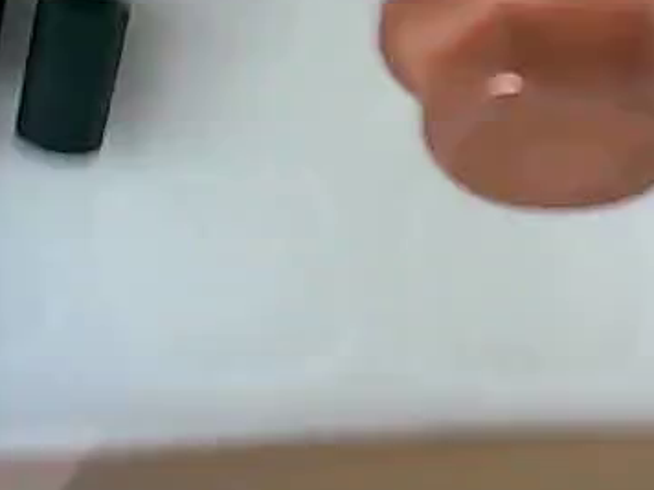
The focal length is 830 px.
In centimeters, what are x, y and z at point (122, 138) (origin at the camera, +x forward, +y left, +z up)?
(33.7, 8.4, 4.3)

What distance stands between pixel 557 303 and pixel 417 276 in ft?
0.19

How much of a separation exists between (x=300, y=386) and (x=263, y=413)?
0.057 ft

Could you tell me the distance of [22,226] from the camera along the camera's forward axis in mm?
328

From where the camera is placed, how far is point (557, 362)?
339 millimetres

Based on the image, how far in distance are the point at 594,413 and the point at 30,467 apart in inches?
8.37

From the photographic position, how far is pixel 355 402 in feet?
1.08

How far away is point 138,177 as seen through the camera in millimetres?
337

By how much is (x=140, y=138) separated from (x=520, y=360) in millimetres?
177

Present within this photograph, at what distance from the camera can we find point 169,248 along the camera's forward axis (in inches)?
13.16

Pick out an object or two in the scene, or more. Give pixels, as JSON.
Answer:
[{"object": "copper bolt", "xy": [555, 70]}]

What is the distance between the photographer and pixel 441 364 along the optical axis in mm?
336

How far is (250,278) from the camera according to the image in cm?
33.5

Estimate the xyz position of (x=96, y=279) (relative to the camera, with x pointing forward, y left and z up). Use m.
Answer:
(0.327, 0.090, -0.013)

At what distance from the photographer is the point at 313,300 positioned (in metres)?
0.34
